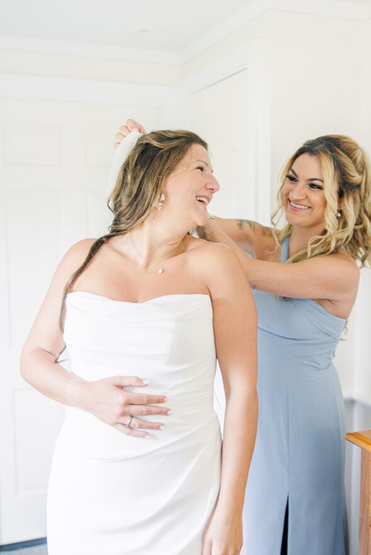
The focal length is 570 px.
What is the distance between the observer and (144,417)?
1.25m

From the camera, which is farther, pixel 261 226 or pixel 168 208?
pixel 261 226

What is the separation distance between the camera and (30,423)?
9.56 ft

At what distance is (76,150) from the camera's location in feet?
9.48

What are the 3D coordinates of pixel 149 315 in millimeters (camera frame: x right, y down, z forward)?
(-79, 84, 1249)

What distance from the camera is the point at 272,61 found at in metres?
2.11

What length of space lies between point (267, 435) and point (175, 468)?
0.67 meters

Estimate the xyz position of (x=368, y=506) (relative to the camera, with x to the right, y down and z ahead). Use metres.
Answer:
(0.52, 0.66, 1.60)

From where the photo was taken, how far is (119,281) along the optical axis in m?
1.31

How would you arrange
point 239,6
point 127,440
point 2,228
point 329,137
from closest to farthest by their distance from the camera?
point 127,440 < point 329,137 < point 239,6 < point 2,228

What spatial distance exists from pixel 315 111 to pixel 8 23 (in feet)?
4.49

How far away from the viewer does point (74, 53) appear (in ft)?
8.98

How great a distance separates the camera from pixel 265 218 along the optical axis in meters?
2.21

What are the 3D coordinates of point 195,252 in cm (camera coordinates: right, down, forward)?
(2, -6, 134)

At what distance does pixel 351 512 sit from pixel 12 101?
8.01ft

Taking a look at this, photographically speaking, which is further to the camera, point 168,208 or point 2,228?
point 2,228

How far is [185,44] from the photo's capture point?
2.72m

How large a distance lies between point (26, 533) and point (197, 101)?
235 cm

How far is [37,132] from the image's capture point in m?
2.82

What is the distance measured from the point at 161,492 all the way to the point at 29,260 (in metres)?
1.85

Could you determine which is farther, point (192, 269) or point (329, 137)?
point (329, 137)

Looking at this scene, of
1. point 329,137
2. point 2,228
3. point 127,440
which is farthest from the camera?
point 2,228

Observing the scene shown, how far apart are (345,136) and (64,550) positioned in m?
1.39
